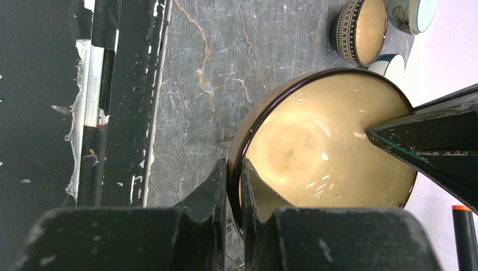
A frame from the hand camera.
I need to know whether the bowl @ column 352, row 25 is less than 45 cm from the hand's fingertips. Return a boolean.
True
